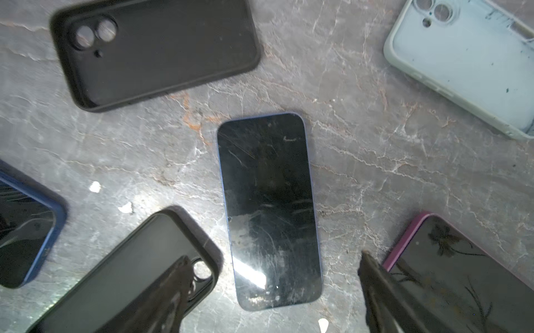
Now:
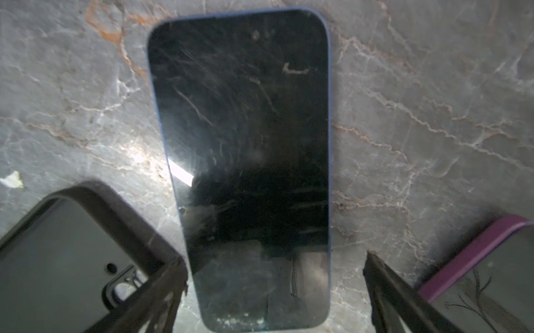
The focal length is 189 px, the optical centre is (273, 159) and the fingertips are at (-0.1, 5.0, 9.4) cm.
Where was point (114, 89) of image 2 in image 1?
[193, 152]
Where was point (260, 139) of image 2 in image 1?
[273, 174]
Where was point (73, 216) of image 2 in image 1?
[165, 225]
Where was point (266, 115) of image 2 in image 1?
[276, 161]
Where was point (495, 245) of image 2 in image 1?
[416, 230]
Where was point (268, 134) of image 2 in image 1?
[277, 171]
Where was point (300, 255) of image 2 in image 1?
[300, 245]
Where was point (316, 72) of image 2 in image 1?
[299, 139]
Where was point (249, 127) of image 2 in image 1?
[267, 168]
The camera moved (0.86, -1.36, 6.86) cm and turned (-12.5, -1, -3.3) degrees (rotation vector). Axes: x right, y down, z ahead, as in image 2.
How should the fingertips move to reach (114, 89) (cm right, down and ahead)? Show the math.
Match in image 1: (193, 152)
Lens distortion: small
Without the rotation = (193, 152) rotated by (12.5, 1, 3.3) degrees = (196, 105)
Disparity in x = 196 − 114 = 82 px
Pixels from centre = 196 − 273 = -77 px
Depth = (focal length × move right − pixels from centre × move ahead) ÷ disparity = (189 × 0.86 − (-77) × 6.86) ÷ 82 = (162.54 − (-528.22)) ÷ 82 = 690.76 ÷ 82 = 8.4 cm
Right of the camera ≈ -7.2 cm
Down from the camera ≈ -3.0 cm
Offset = (right, down, depth) − fingertips = (-7.2, -3.0, 8.4) − (-0.1, 5.0, 9.4) = (-7.1, -8.0, -1.0) cm
Would closing now pinch that exact spot? no
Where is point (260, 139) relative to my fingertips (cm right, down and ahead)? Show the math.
Match in image 1: (273, 174)
Lens distortion: small
Without the rotation = (273, 174) rotated by (12.5, 1, 3.3) degrees = (277, 133)
Disparity in x = 277 − 260 = 17 px
Pixels from centre = 277 − 273 = 4 px
Depth = (focal length × move right − pixels from centre × move ahead) ÷ disparity = (189 × 0.86 − 4 × 6.86) ÷ 17 = (162.54 − 27.44) ÷ 17 = 135.1 ÷ 17 = 7.9 cm
Right of the camera = (x − centre x) × depth ÷ focal length = (260 − 273) × 7.9 ÷ 189 = -0.5 cm
Down from the camera = (y − centre y) × depth ÷ focal length = (139 − 159) × 7.9 ÷ 189 = -0.8 cm
Offset = (right, down, depth) − fingertips = (-0.5, -0.8, 7.9) − (-0.1, 5.0, 9.4) = (-0.4, -5.8, -1.5) cm
Would closing now pinch that exact spot? no
